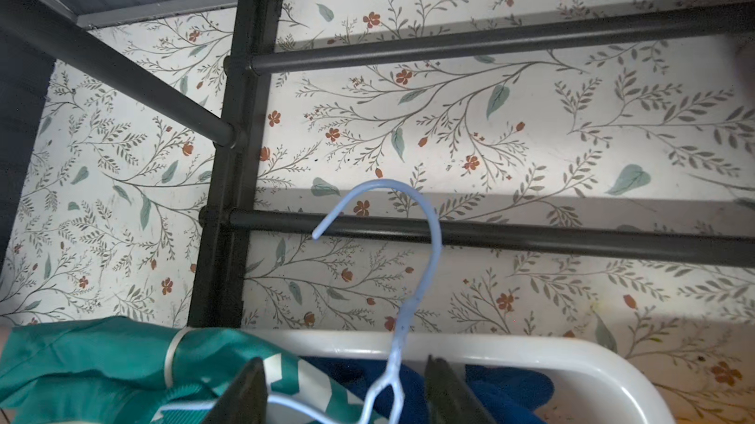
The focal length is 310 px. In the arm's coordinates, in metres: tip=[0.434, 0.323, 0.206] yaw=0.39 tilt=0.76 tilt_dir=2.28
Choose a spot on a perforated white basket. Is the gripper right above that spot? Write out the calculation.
Perforated white basket: at (606, 410)
Spot straight below the gripper: (395, 334)
Offset right in the picture ≈ 0.102 m
Offset up in the picture ≈ -0.030 m
Picture right, in the arm's axes = (cos(yaw), sin(yaw)) = (cos(0.39), sin(0.39)) = (0.925, 0.380)
Picture up, in the arm's axes = (-sin(yaw), cos(yaw)) = (-0.380, 0.925)
Move = offset right * picture right + offset up * picture up = 0.102 * (0.925, 0.380) + (-0.030) * (-0.380, 0.925) = (0.106, 0.011) m
New position = tip + move = (0.434, 0.323) + (0.106, 0.011) = (0.540, 0.334) m
Distance to move = sqrt(0.106^2 + 0.011^2) = 0.107 m
Lined up (within 0.02 m)? 0.107 >= 0.02, so no
